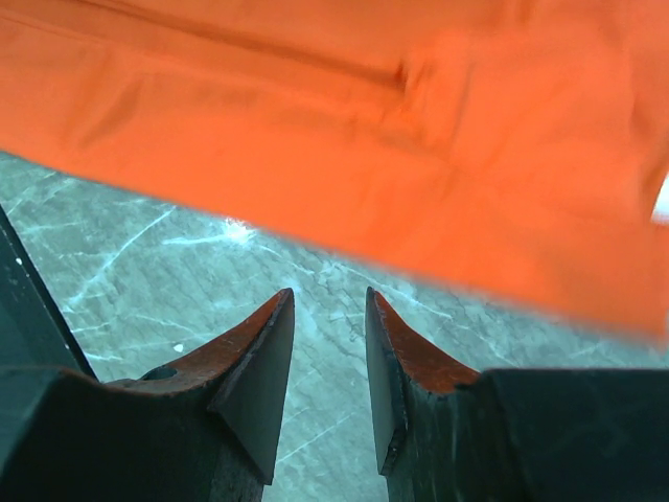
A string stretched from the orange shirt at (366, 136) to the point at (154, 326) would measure 21.8 cm.
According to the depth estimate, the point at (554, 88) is 27.9 cm from the camera.
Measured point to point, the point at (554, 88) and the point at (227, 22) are 24.1 cm apart.
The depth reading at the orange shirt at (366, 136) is 29.4 cm.
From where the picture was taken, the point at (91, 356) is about 32.5 cm away.
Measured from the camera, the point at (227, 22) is 30.6 cm away.
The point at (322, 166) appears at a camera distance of 30.0 cm.
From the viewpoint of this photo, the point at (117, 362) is 32.3 cm away.
